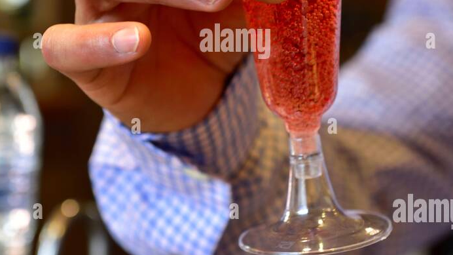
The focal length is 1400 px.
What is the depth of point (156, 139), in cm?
59.9
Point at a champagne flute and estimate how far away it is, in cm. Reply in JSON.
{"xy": [305, 17], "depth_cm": 54.1}
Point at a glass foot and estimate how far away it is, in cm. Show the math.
Position in the image: (317, 233)
Opposite edges: (238, 241), (390, 224)
Apparent size = √((390 − 238)² + (241 − 224)²) = 153 px
Real size ≈ 5.7 cm
Depth = focal length × real size / apparent size = 1400 × 5.7 / 153 = 52.2 cm
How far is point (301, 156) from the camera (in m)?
0.54
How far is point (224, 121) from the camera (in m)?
0.61
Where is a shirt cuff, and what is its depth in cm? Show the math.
Position in the image: (175, 178)
Opposite edges: (119, 241), (257, 83)
Apparent size = √((257 − 119)² + (241 − 83)²) = 210 px
Real size ≈ 9.8 cm
Depth = focal length × real size / apparent size = 1400 × 9.8 / 210 = 65.3 cm
